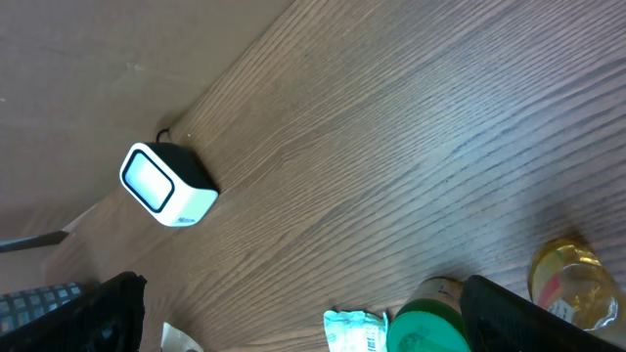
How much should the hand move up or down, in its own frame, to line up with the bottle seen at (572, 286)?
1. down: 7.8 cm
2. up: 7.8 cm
1.
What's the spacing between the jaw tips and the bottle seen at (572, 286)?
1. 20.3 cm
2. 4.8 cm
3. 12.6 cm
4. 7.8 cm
1.
